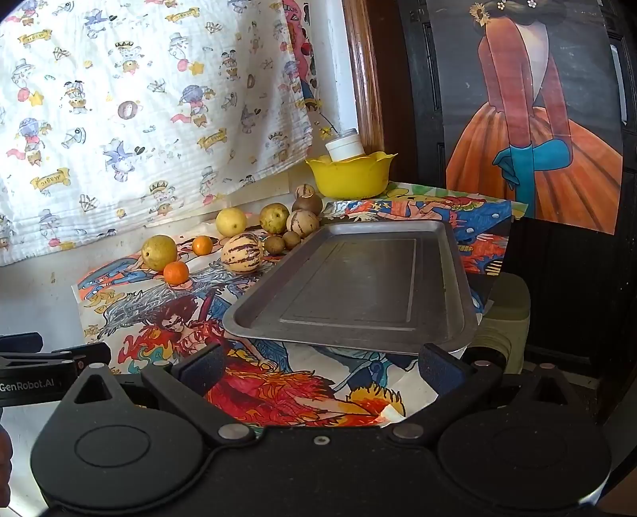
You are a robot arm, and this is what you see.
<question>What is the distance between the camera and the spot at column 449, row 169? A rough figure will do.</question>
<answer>85 centimeters</answer>
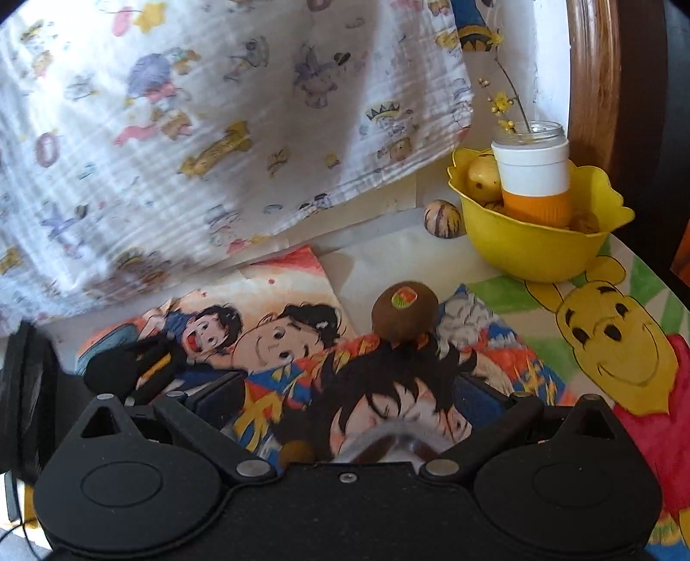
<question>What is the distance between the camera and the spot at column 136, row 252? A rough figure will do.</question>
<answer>27 centimeters</answer>
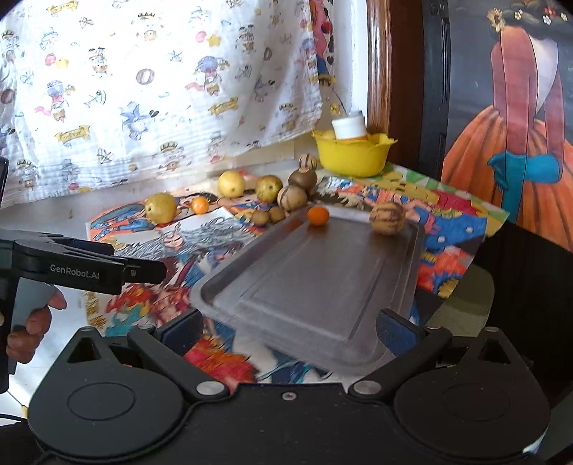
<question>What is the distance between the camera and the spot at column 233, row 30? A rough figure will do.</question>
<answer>40 centimeters</answer>
